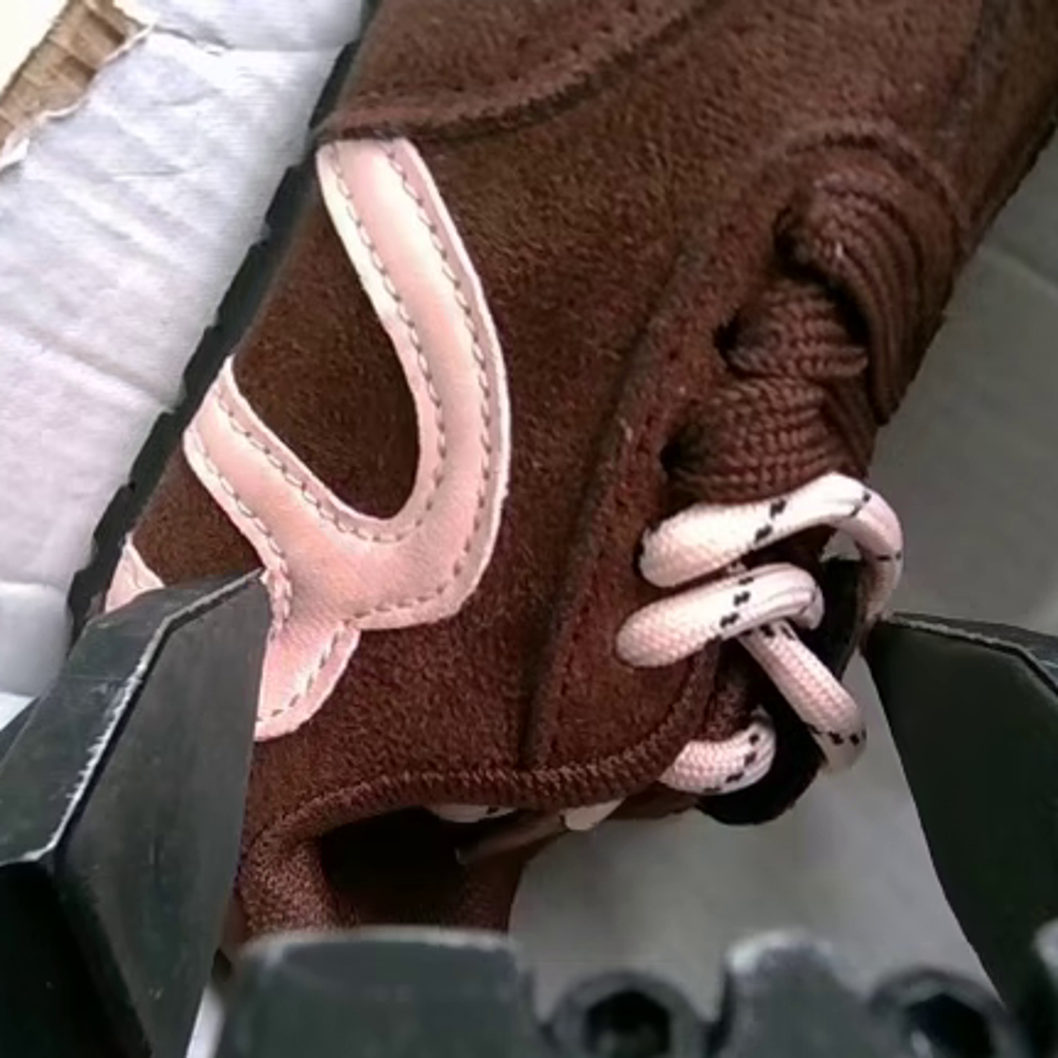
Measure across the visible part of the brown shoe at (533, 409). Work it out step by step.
Physical size ≈ 7.8 cm
Opposite edges: (260, 311), (897, 541)
Apparent size = sqrt((897 - 260)^2 + (541 - 311)^2) = 677 px
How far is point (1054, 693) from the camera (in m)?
0.073
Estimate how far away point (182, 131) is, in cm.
12.2
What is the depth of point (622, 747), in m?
0.102
